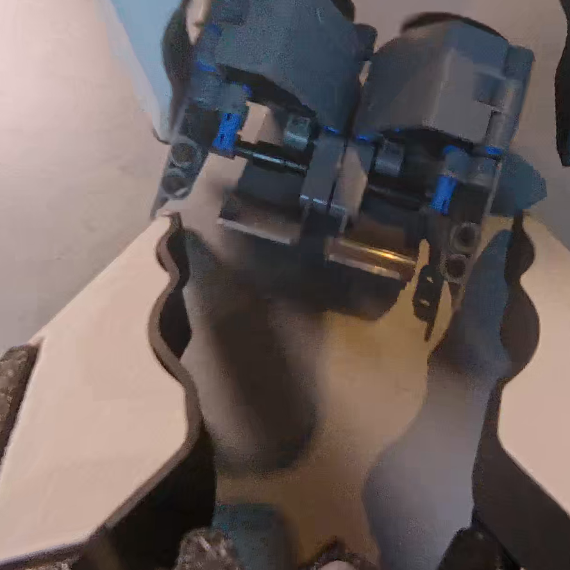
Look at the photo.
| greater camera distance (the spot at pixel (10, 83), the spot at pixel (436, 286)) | spot at pixel (10, 83) |
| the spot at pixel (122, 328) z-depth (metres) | 0.097 |
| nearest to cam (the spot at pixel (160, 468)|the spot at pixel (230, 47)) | spot at pixel (160, 468) |
